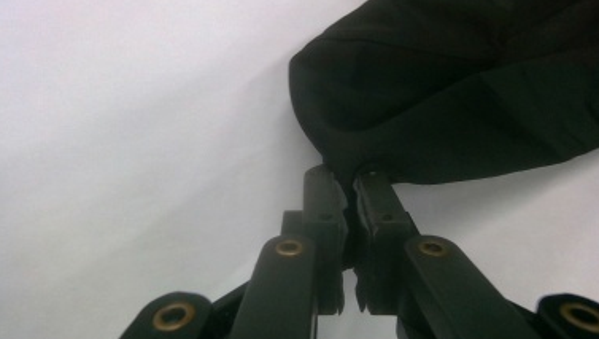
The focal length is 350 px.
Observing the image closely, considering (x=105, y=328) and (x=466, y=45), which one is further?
(x=466, y=45)

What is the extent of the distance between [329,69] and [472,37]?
77mm

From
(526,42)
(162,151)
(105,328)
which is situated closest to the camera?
(105,328)

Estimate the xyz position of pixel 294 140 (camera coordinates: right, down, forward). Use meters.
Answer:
(-0.002, -0.014, 0.173)

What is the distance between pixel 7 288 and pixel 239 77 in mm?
134

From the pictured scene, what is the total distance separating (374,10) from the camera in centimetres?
17.2

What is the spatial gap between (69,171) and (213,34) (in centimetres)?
10.7

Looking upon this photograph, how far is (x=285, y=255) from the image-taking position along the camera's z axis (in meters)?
0.070

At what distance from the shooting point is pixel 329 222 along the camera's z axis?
81mm

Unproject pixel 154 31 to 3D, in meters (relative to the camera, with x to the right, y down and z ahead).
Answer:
(-0.082, -0.079, 0.197)

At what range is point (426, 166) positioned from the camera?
0.149m

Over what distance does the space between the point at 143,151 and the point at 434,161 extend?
0.131 metres

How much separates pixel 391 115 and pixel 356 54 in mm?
33

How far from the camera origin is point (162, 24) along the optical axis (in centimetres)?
20.0

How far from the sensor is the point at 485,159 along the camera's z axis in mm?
160

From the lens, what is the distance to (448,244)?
0.073 metres

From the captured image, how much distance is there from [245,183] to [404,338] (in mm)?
101

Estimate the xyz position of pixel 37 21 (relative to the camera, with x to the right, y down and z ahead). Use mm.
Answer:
(-141, -80, 188)

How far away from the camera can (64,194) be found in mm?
144

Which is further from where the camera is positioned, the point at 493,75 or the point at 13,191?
the point at 493,75

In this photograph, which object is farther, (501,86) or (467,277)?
(501,86)

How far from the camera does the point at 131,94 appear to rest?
0.173 metres

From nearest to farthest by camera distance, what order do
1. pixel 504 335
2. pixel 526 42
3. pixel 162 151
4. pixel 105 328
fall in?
1. pixel 504 335
2. pixel 105 328
3. pixel 162 151
4. pixel 526 42
